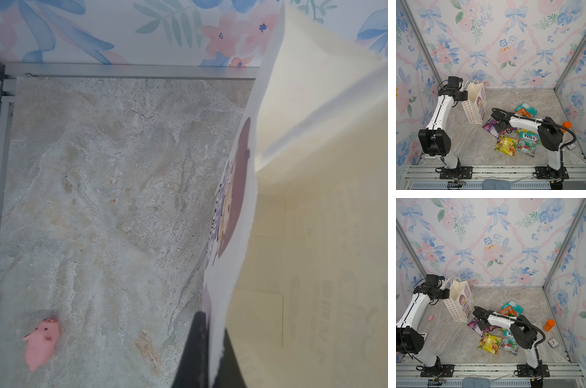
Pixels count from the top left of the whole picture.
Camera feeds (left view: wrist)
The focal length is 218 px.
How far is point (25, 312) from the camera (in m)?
0.29
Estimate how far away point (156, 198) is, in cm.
33.4
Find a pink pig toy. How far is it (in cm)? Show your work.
Position in the image: (42, 342)
Edge pixels: (32, 332), (52, 354)
Apparent size = sqrt((52 - 32)^2 + (354 - 332)^2) = 30 px
Actual size: about 3.7 cm
Distance = focal length * actual size / apparent size = 218 * 3.7 / 30 = 26.9 cm
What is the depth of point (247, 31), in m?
0.35
